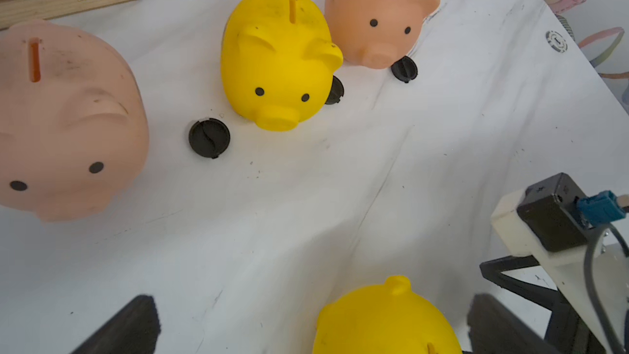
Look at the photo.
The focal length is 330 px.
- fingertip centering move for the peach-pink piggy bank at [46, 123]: 14 cm left, 1 cm up
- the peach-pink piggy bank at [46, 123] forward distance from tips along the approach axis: 9 cm
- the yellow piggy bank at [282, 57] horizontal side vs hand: Left
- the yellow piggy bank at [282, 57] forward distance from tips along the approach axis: 18 cm
